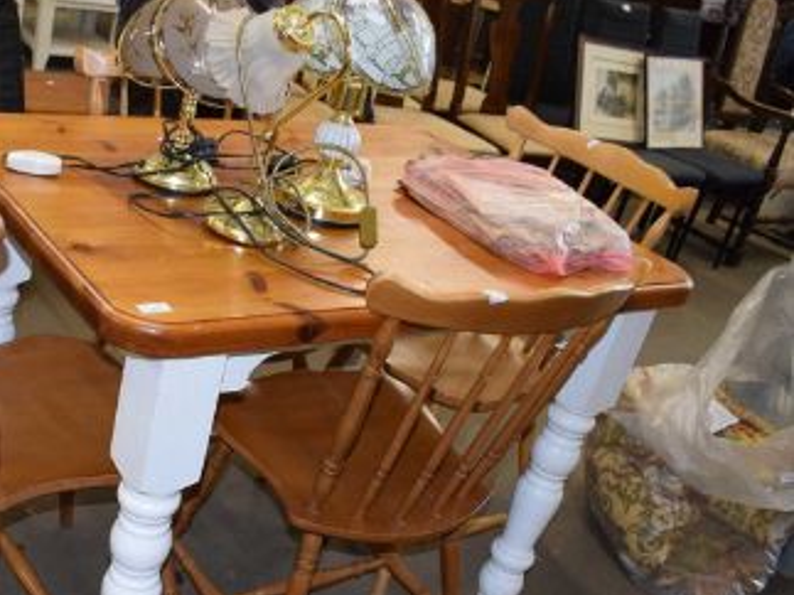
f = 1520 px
Q1. Estimate how far from the lens the pink plastic bag at <519, 215> is. A rough figure will do.
A1. It's 2.2 m away.

Q2. Camera distance of the table top? A rough figure will do.
A2. Around 2.0 m.

Q3. Is the pine dining table nearer to the point the photo was taken from than point <790, 468>? Reply YES or NO.
A3. YES.

Q4. How far off is point <141, 382> from whoever took this picture? A rough figure will do.
A4. It's 1.9 m away.

Q5. Point <684, 532> is less than 5 m from camera, true? Reply YES or NO.
A5. YES.

